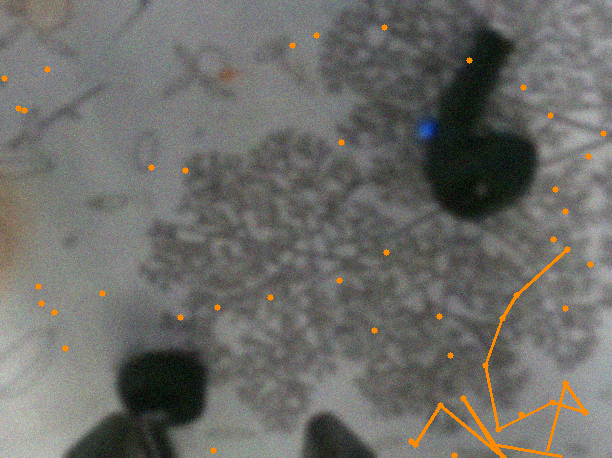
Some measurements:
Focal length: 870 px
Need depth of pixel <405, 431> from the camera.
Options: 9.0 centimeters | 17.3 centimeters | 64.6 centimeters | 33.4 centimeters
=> 17.3 centimeters
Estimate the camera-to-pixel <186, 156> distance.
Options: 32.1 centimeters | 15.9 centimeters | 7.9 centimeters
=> 15.9 centimeters
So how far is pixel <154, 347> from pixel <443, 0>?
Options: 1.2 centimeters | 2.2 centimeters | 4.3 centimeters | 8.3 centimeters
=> 8.3 centimeters
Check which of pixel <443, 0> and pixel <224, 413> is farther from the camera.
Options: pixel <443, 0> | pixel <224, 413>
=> pixel <224, 413>
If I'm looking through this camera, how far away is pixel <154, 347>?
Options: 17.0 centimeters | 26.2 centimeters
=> 17.0 centimeters
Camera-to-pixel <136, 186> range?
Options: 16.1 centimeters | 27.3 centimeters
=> 16.1 centimeters
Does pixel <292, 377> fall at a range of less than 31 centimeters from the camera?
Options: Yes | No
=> Yes
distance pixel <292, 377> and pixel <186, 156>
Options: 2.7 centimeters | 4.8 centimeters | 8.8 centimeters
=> 4.8 centimeters
